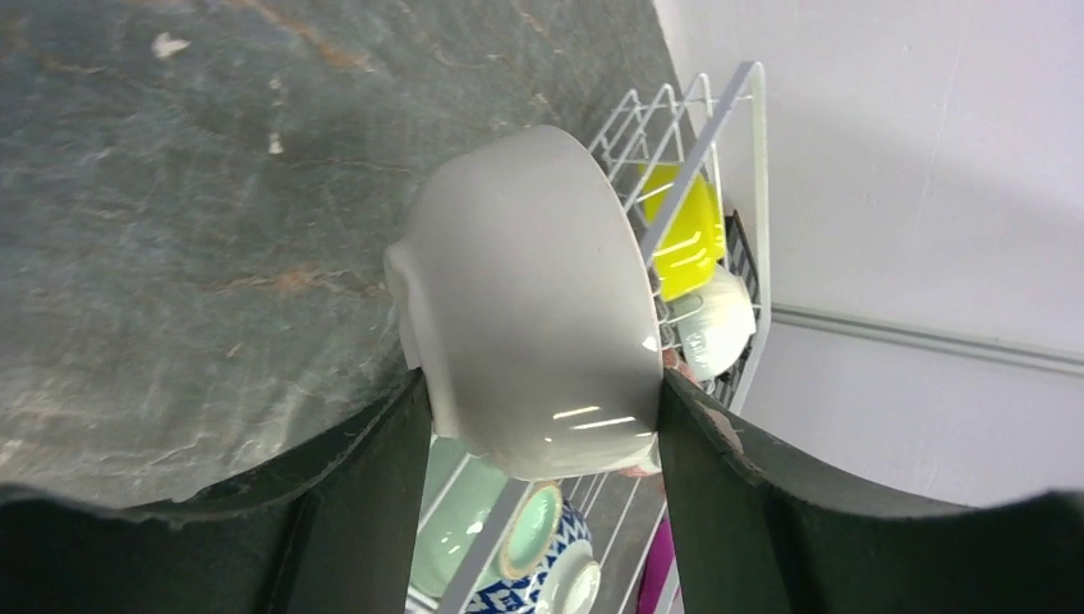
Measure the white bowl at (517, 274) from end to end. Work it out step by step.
Physical span: about 8.6 cm
Opposite edges: (486, 146), (562, 475)
Apparent span = sqrt((562 - 486)^2 + (475 - 146)^2) = 338 px
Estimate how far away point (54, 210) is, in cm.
17.0
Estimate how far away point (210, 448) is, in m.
0.224
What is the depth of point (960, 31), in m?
0.445
